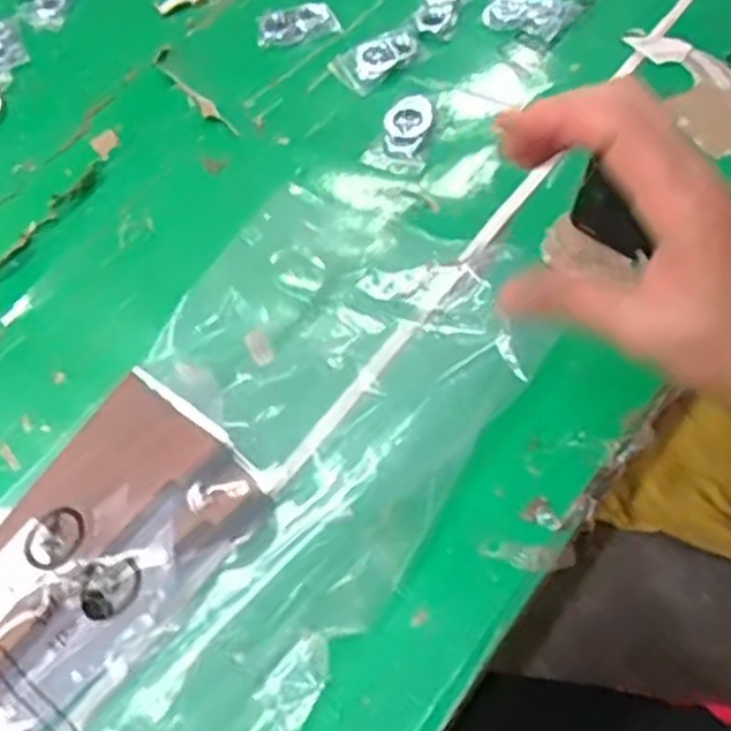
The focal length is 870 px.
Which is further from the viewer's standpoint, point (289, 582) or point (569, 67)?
point (569, 67)

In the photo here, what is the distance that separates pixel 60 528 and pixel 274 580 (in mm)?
118

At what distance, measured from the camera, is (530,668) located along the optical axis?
1.096 m

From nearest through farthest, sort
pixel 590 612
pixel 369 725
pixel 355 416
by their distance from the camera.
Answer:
pixel 369 725 → pixel 355 416 → pixel 590 612

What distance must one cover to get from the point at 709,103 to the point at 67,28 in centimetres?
52.2

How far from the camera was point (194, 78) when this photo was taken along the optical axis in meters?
0.673

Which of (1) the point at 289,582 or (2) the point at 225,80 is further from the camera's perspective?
(2) the point at 225,80

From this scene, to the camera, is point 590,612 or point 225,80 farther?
point 590,612

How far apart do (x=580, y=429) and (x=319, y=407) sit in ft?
0.513

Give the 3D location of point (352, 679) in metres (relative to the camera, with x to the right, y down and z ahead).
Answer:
(-0.007, 0.165, 0.456)

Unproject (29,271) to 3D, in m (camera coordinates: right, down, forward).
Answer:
(-0.237, -0.066, 0.606)

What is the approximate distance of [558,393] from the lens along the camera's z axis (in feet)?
1.668

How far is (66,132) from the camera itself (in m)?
0.677

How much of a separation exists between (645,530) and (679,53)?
61.3 centimetres

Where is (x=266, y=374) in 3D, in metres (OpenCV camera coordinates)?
(-0.063, 0.005, 0.549)

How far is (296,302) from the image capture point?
0.561m

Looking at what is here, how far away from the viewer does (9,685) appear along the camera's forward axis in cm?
41.3

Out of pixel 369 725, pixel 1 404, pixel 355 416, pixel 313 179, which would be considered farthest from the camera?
pixel 313 179

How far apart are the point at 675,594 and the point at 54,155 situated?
2.768ft

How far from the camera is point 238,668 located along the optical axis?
45.8cm

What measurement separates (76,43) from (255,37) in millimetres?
155

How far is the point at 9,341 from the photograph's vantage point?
1.903 ft

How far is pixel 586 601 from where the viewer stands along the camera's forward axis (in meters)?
1.089
